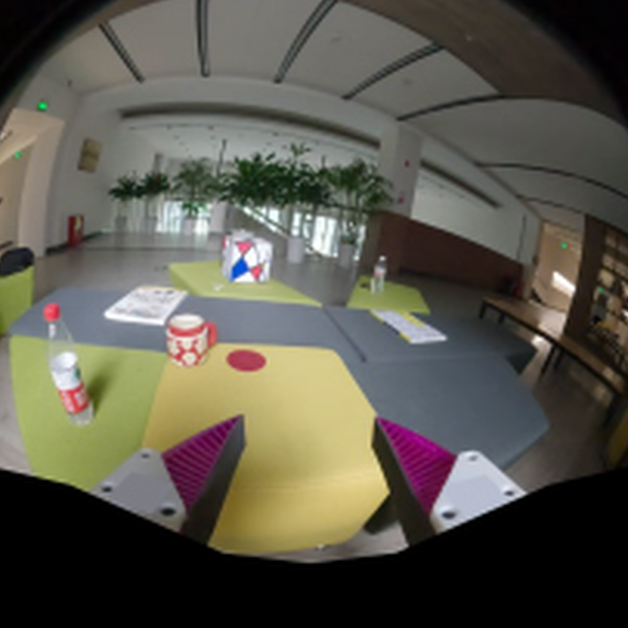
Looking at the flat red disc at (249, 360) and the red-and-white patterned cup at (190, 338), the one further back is the flat red disc.
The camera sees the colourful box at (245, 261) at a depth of 130 centimetres.
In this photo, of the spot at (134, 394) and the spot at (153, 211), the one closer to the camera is the spot at (134, 394).
